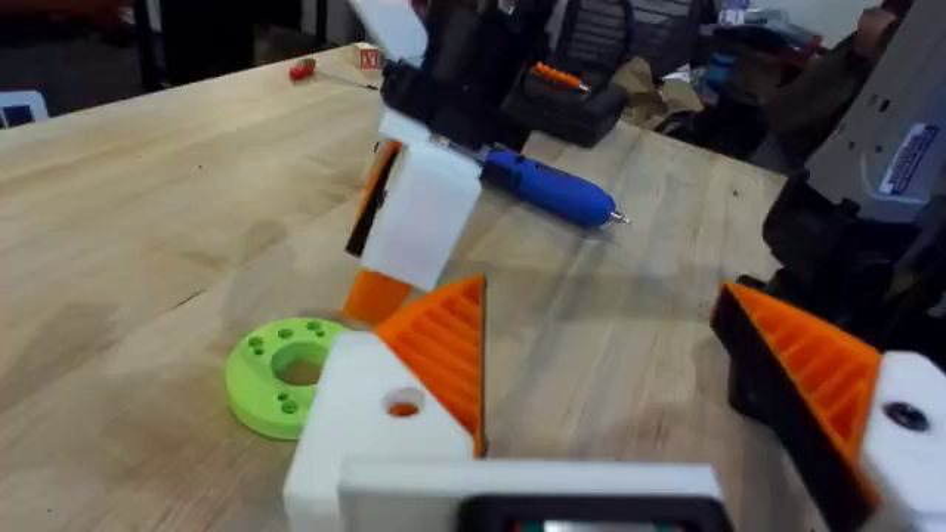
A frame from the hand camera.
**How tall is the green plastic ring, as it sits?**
approximately 0.8 inches

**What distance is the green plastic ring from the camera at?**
approximately 12.0 inches

